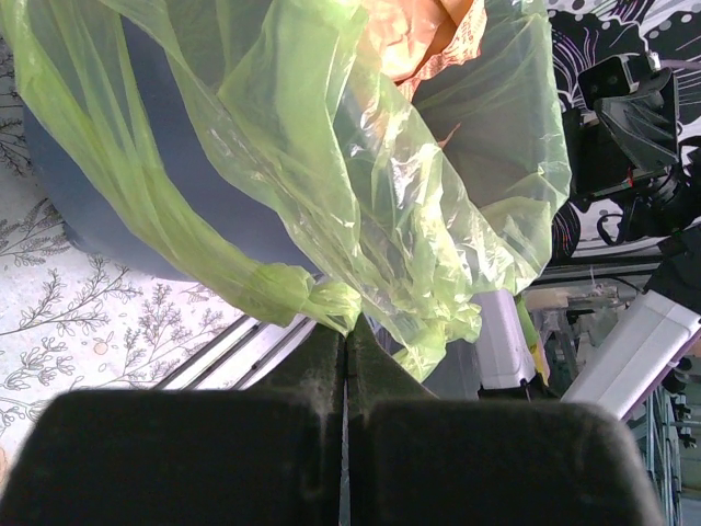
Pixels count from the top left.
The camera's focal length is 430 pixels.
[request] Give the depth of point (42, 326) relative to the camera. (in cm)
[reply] Approx. 28 cm
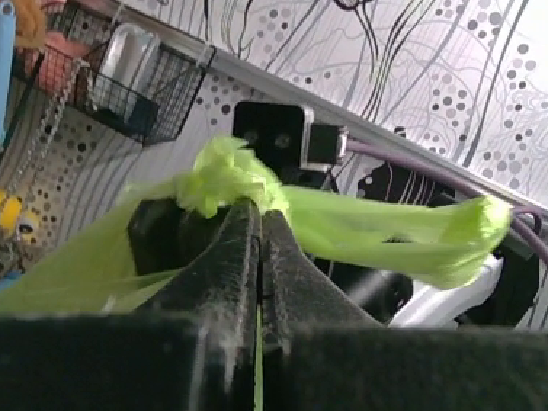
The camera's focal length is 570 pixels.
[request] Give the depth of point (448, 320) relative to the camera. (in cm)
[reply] Approx. 45 cm
